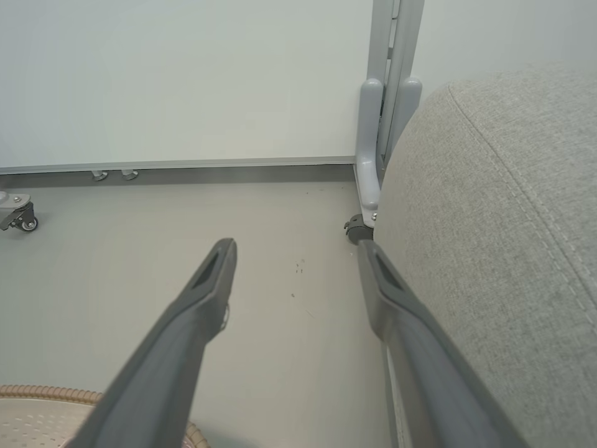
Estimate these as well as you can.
how about the spot at pixel [410, 71], is it farther than 1400 mm from the camera
Write 1 for yes and 0 for no. Answer: 0
What distance is the cushion near [540, 248] from the camera at? Measure in mm. Answer: 154
Based on this photo, what's the distance between the spot at pixel [321, 287] and the cushion near [540, 248]? Measure in mm. Answer: 387
From where this photo was taken, how far away is the spot at pixel [58, 84]? Measure in mm. Answer: 573
What's the depth of the spot at pixel [173, 157] in this frame? Measure in mm. Answer: 683
Which is further into the scene, the spot at pixel [321, 287] or the spot at pixel [321, 172]? Answer: spot at pixel [321, 172]
